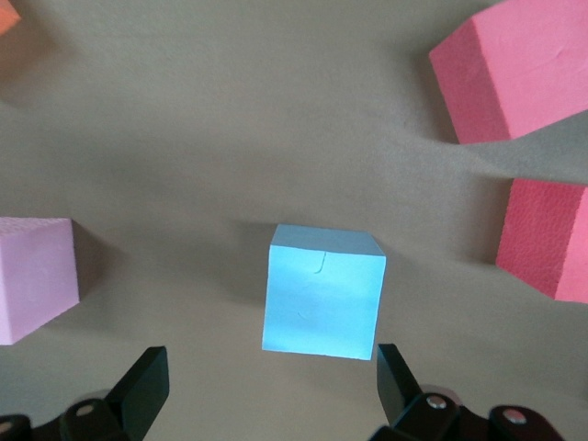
Measure the gap from the fingertips to the light blue block at (325, 277). -> 2 in.
Measure the gap from the fingertips to the purple block at (38, 259). -> 6 in.
Measure the gap from the fingertips to the reddish-pink block at (511, 69). -> 7 in.
